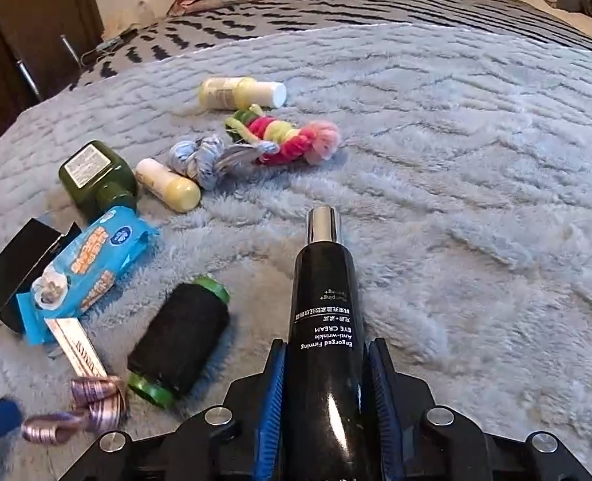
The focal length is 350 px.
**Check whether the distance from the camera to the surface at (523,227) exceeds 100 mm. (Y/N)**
Y

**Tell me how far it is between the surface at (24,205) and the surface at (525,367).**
approx. 407 mm

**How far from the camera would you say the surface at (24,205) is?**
approx. 278 mm

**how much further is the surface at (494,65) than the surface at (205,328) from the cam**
approx. 195 mm

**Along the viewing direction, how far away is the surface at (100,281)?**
approx. 166 mm

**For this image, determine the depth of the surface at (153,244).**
approx. 197 mm

